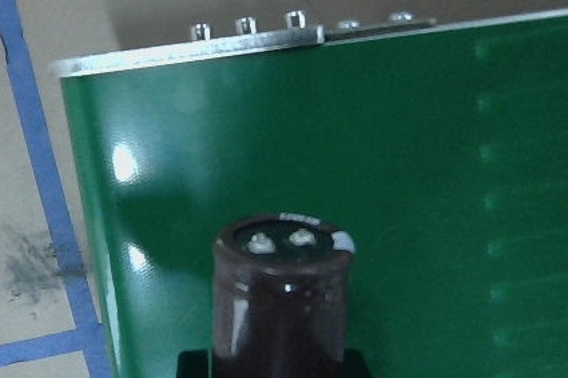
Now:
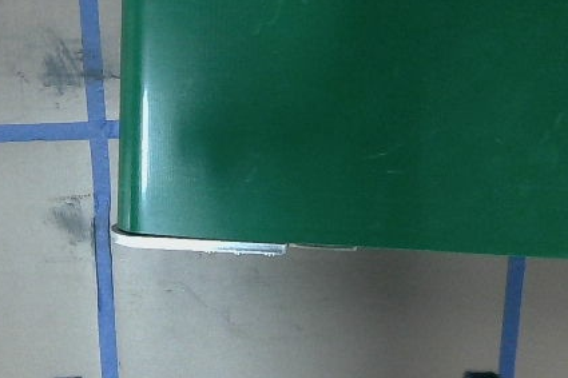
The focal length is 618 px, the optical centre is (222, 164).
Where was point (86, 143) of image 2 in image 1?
[78, 355]
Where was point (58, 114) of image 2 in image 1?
[37, 326]
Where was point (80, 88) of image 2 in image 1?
[59, 291]
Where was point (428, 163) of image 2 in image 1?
[546, 363]
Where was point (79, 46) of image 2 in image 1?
[48, 239]
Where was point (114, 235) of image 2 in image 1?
out of view
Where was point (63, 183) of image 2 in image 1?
out of view
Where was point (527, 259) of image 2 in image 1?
out of view
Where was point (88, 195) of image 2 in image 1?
out of view
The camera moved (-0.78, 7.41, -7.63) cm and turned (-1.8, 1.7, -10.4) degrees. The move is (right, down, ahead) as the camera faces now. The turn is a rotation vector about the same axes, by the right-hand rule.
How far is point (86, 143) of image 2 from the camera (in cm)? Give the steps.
Same point in image 1: (78, 355)
Lens distortion: small
Without the rotation = (78, 355) rotated by (1.8, -1.7, 10.4) degrees = (29, 305)
Parallax in y = 305 - 143 = 162 px
Pixels from centre = 305 - 164 = 141 px
Depth = (focal length · move down - pixels from centre · move ahead) / parallax = (618 · 7.41 - 141 · (-7.63)) / 162 = (4579.38 - (-1075.83)) / 162 = 5655.21 / 162 = 34.9 cm
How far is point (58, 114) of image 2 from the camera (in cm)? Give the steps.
Same point in image 1: (37, 326)
Lens distortion: small
Without the rotation = (37, 326) rotated by (1.8, -1.7, 10.4) degrees = (-6, 269)
Parallax in y = 269 - 114 = 155 px
Pixels from centre = 269 - 164 = 105 px
Depth = (focal length · move down - pixels from centre · move ahead) / parallax = (618 · 7.41 - 105 · (-7.63)) / 155 = (4579.38 - (-801.15)) / 155 = 5380.53 / 155 = 34.7 cm
